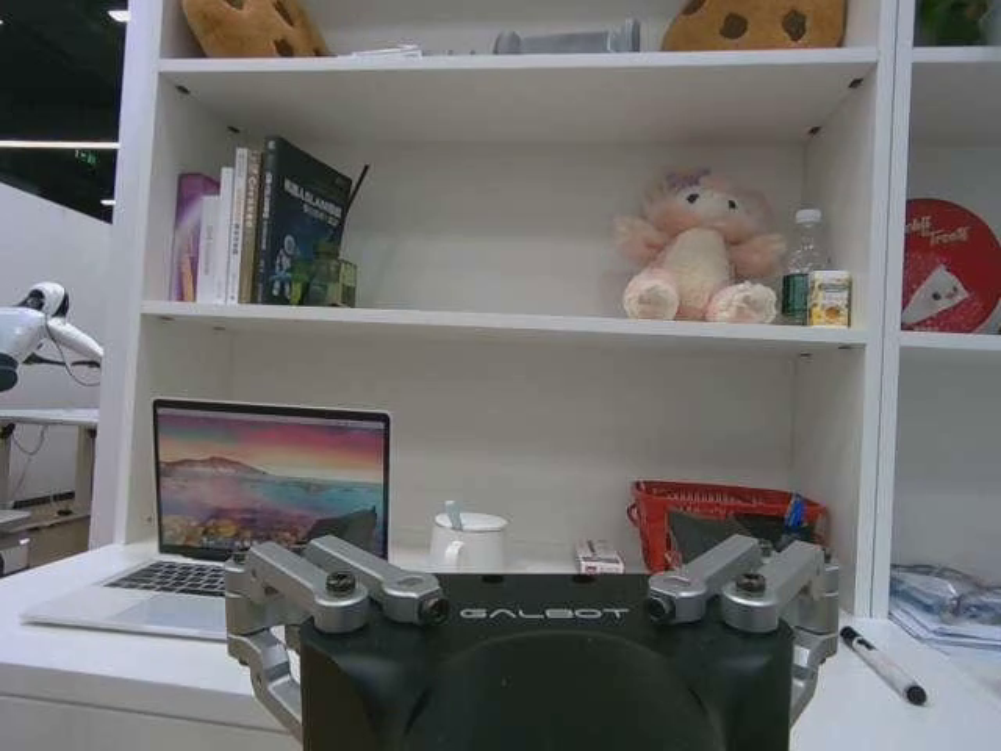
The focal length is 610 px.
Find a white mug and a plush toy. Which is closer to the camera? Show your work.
White mug: at (471, 548), depth ≈ 66.9 cm
Plush toy: at (699, 241), depth ≈ 87.8 cm
Compare the depths: 66.9 < 87.8
Closer: white mug
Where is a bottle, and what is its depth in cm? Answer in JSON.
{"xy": [807, 257], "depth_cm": 84.3}
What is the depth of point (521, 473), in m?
1.018
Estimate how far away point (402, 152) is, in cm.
106.1
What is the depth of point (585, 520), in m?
1.002
